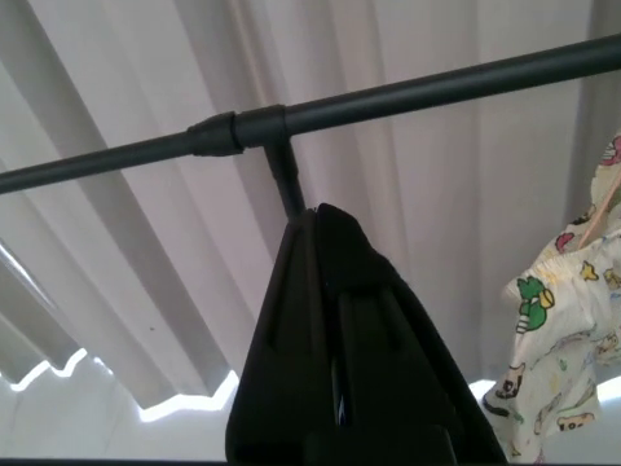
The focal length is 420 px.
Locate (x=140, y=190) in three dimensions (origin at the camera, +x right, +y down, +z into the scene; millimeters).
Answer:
(-404, -100, 969)

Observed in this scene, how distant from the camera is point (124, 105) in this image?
32.11 inches

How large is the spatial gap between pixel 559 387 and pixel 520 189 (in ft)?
1.840

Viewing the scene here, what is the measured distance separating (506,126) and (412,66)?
0.214 meters

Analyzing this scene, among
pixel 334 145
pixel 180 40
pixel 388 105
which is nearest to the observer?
pixel 388 105

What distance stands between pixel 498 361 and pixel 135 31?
4.016 feet

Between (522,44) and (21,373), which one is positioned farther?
(21,373)

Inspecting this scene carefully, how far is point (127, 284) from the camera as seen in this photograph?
117.9 cm

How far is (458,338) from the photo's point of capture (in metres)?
1.220

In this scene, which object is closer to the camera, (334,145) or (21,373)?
(334,145)

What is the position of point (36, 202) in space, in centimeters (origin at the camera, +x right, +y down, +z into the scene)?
(-67.9, -7.6, 99.4)

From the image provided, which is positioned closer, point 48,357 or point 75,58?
point 75,58

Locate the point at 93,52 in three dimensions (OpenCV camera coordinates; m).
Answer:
(-0.399, -0.332, 0.744)

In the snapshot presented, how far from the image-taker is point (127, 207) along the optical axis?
3.342ft

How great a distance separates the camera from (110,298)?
4.014 ft

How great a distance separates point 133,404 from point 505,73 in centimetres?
154.5

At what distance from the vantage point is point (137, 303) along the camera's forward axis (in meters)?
1.220

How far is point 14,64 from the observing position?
2.492 feet

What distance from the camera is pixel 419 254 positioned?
1.074m

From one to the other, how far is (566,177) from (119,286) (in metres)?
1.133

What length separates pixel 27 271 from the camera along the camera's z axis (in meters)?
1.221

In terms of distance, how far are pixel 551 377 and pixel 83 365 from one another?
1.676m

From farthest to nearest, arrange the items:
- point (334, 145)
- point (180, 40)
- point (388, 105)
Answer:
point (334, 145) > point (180, 40) > point (388, 105)
